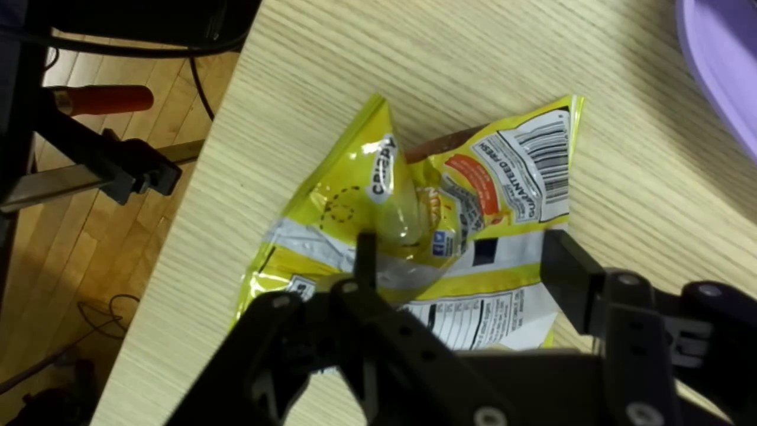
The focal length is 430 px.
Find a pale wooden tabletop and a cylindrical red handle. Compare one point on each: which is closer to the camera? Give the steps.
Pale wooden tabletop: pixel (266, 136), depth ≈ 22.0 cm
Cylindrical red handle: pixel (113, 100), depth ≈ 33.3 cm
Comparison: 22.0 < 33.3
Answer: pale wooden tabletop
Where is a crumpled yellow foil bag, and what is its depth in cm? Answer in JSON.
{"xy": [440, 242], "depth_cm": 15.9}
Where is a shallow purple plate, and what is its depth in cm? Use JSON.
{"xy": [730, 68], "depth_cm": 17.5}
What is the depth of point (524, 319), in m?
0.172
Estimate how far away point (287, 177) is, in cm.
22.4
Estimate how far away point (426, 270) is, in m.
0.159
